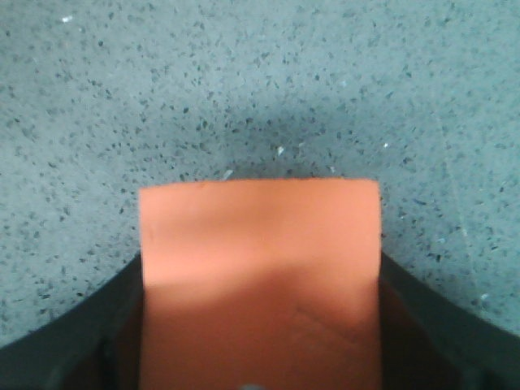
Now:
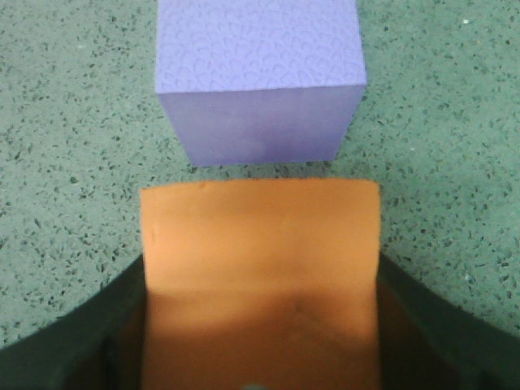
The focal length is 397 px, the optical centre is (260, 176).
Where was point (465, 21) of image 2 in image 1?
[62, 20]
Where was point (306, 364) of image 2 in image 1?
moved
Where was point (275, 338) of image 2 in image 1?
moved
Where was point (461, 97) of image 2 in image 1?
[38, 109]
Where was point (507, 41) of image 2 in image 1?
[104, 43]
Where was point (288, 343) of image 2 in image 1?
moved
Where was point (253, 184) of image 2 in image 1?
moved
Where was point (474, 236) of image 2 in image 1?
[18, 268]
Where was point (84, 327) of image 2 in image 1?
on the gripper
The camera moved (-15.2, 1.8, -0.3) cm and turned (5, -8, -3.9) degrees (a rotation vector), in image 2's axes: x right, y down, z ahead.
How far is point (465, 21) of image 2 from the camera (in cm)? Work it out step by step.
In image 1: (62, 20)
Lens distortion: small
With the camera's turn undone = (62, 20) rotated by (-5, 8, 3.9) degrees = (141, 56)
Shift in x = 141 − 465 = -324 px
Pixels from centre = 141 − 260 = -119 px
Depth = (focal length × move right − pixels from centre × move ahead) ÷ shift = (397 × (-15.2) − (-119) × (-0.3)) ÷ (-324) = (-6034.4 − 35.7) ÷ (-324) = -6070.1 ÷ (-324) = 18.7 cm
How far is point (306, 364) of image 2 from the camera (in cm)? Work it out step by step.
In image 1: it moved, so can't triangulate
Estimated depth ≈ 8.8 cm
